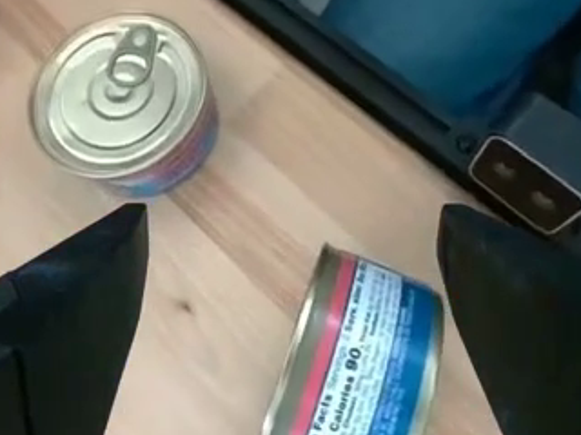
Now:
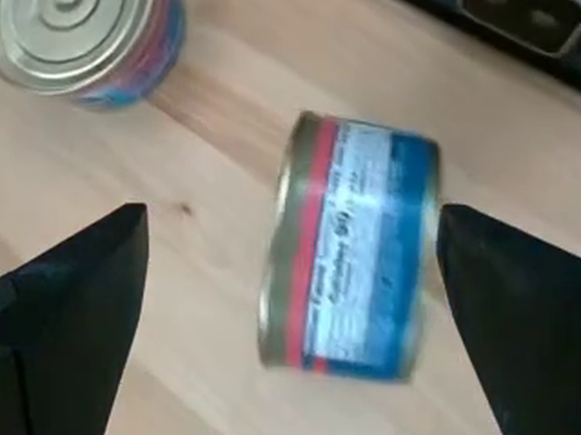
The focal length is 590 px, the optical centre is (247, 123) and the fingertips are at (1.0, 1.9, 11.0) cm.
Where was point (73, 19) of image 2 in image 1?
[121, 110]
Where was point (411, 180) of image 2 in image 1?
[417, 329]
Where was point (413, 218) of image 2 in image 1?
[417, 366]
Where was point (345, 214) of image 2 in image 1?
[357, 351]
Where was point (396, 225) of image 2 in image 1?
[401, 369]
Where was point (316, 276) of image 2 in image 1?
[322, 404]
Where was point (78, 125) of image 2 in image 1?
[96, 205]
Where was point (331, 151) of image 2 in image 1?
[349, 287]
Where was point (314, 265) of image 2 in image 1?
[321, 394]
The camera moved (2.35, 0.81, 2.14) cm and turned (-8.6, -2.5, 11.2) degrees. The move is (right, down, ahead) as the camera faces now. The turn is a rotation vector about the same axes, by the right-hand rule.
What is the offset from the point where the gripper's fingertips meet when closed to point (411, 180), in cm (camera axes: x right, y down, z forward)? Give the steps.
In image 1: (417, 329)
Lens distortion: small
Without the rotation = (417, 329) rotated by (8.6, 2.5, -11.2) degrees = (466, 199)
Parallax in x = 466 - 411 = 55 px
Pixels from centre = 466 - 247 = 219 px
Depth = (focal length * move right - pixels from centre * move ahead) / parallax = (590 * 2.35 - 219 * 2.14) / 55 = (1386.5 - 468.66) / 55 = 917.84 / 55 = 16.7 cm
Right of the camera = (x - centre x) * depth / focal length = (411 - 247) * 16.7 / 590 = 4.6 cm
Down from the camera = (y - centre y) * depth / focal length = (180 - 123) * 16.7 / 590 = 1.6 cm
Offset = (right, down, depth) - fingertips = (4.6, 1.6, 16.7) - (1.0, 1.9, 11.0) = (3.6, -0.3, 5.7) cm
Between the fingers? no
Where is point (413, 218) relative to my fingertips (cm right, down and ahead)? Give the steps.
In image 1: (417, 366)
Lens distortion: small
Without the rotation = (417, 366) rotated by (8.6, 2.5, -11.2) degrees = (471, 233)
Parallax in x = 471 - 413 = 58 px
Pixels from centre = 471 - 247 = 224 px
Depth = (focal length * move right - pixels from centre * move ahead) / parallax = (590 * 2.35 - 224 * 2.14) / 58 = (1386.5 - 479.36) / 58 = 907.14 / 58 = 15.6 cm
Right of the camera = (x - centre x) * depth / focal length = (413 - 247) * 15.6 / 590 = 4.4 cm
Down from the camera = (y - centre y) * depth / focal length = (218 - 123) * 15.6 / 590 = 2.5 cm
Offset = (right, down, depth) - fingertips = (4.4, 2.5, 15.6) - (1.0, 1.9, 11.0) = (3.4, 0.6, 4.6) cm
Between the fingers? no
